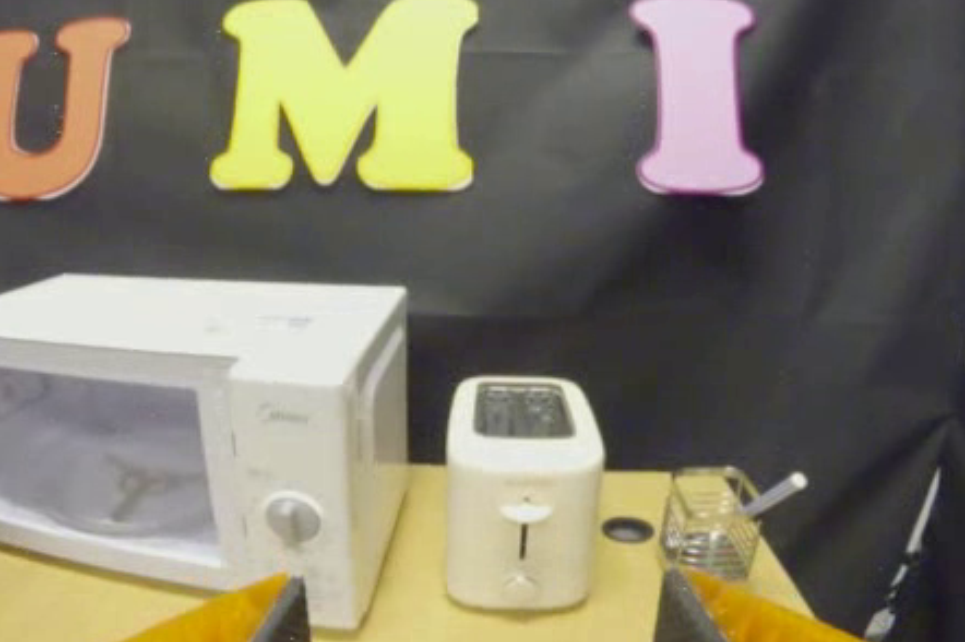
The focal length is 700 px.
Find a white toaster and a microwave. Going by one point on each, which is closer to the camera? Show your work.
White toaster: pixel (520, 420), depth ≈ 62.5 cm
Microwave: pixel (132, 424), depth ≈ 70.2 cm
Compare the depths: 62.5 < 70.2
Closer: white toaster
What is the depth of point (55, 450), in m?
0.680
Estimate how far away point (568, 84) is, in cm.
86.1
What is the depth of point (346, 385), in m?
0.474
